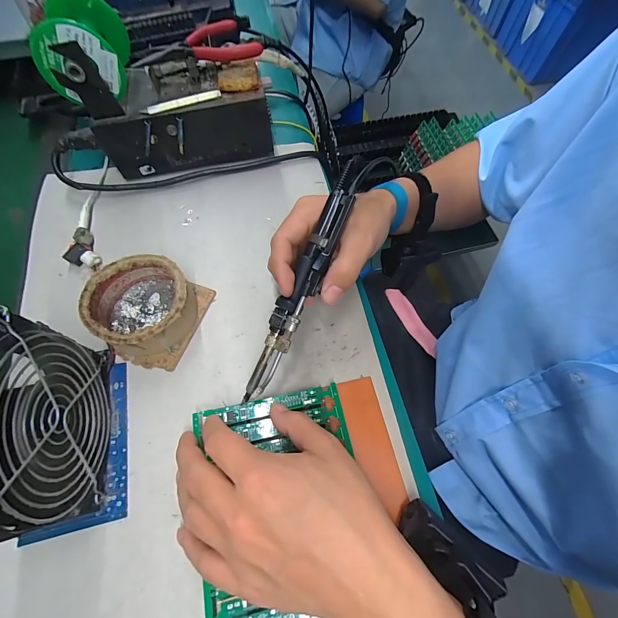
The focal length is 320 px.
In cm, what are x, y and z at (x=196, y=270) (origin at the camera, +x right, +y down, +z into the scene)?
(-11.6, -4.0, 32.7)

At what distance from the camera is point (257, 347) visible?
0.978ft

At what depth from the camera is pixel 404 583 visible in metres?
0.159

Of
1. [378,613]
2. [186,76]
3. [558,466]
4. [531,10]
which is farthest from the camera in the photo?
[531,10]

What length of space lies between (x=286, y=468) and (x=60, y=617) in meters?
0.191

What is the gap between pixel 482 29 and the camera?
5.971ft

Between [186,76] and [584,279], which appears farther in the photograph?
[186,76]

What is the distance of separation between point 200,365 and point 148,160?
0.238m

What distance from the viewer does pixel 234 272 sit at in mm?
327

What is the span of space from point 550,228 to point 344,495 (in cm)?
27.1

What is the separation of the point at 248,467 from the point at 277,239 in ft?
0.534

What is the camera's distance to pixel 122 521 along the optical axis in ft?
0.795

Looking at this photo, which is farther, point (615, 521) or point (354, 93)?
point (354, 93)

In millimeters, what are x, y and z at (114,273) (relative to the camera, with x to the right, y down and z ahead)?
(-173, -32, 282)

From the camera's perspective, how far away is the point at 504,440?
13.78 inches

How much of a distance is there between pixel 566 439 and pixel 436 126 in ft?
1.955

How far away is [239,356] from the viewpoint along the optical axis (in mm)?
294

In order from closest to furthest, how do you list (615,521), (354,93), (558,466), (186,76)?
(615,521) < (558,466) < (186,76) < (354,93)

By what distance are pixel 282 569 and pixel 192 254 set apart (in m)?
0.280

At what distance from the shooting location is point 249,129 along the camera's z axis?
344 millimetres

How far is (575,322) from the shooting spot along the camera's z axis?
26.1cm

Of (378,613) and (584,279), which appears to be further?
(584,279)

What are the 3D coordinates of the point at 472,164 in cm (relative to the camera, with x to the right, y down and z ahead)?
(19.0, -17.0, 36.4)
